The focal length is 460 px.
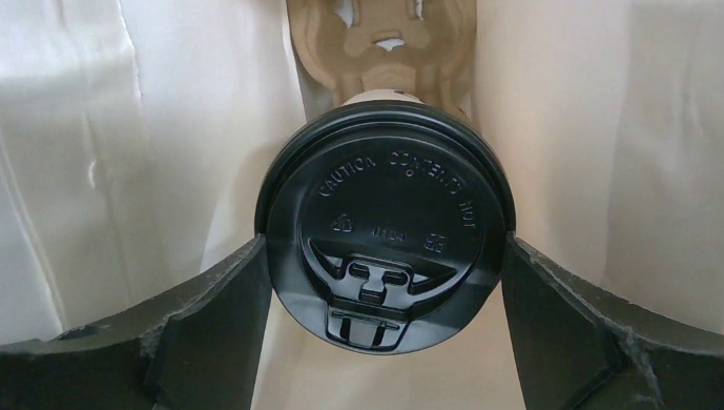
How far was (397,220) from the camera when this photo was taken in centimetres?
14.2

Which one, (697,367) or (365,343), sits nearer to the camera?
(697,367)

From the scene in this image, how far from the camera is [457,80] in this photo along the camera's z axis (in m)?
0.234

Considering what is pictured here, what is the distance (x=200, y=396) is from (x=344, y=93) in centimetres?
18.8

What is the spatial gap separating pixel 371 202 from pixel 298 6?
5.39 inches

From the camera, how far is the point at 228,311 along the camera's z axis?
107 millimetres

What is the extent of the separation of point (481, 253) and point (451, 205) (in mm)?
20

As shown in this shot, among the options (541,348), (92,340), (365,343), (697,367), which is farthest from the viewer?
(365,343)

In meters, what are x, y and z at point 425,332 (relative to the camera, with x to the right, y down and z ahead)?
(0.022, 0.044, 0.155)

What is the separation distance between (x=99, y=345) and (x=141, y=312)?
0.080 feet

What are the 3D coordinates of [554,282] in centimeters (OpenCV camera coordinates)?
(4.4, 1.8, 10.1)

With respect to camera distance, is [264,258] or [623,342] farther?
[264,258]

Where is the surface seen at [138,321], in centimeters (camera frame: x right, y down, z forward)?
(-4.0, 2.1, 8.4)

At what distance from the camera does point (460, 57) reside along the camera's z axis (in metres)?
0.229

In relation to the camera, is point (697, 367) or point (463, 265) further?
point (463, 265)

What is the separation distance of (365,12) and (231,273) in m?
0.172

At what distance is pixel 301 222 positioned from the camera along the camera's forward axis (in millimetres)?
144

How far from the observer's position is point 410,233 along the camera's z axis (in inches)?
5.65

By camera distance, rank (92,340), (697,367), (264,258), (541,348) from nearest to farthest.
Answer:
(697,367), (92,340), (541,348), (264,258)

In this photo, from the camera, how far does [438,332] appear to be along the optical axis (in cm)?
15.5

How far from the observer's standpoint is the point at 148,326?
81mm

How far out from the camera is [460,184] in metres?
0.135

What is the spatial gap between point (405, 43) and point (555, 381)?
0.622 ft
